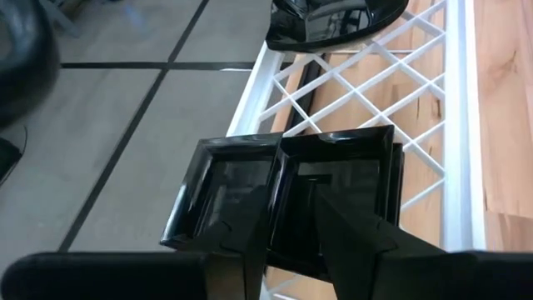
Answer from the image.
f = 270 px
Along the tool axis, the round black plate at (334, 20) sits beyond the tool tip by 0.10 m.
Seen from the hand camera, aiming at the round black plate at (334, 20) calls for a shift up.
